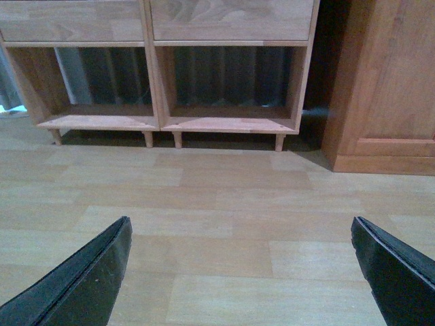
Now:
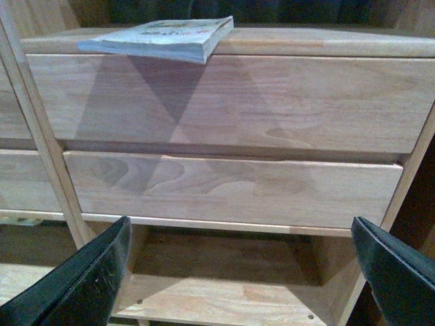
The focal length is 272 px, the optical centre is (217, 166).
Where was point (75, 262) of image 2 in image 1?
on the gripper
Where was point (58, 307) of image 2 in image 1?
on the gripper
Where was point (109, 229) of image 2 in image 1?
on the gripper
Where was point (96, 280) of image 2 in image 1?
on the gripper
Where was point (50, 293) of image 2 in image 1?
on the gripper
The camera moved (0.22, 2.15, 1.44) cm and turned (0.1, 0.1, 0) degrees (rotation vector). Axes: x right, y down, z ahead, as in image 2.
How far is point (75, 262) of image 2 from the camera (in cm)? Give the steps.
In image 1: it moves with the camera, so can't triangulate
Depth ~ 7.4 cm
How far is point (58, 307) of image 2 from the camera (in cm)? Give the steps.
In image 1: it moves with the camera, so can't triangulate
Depth ~ 6.2 cm
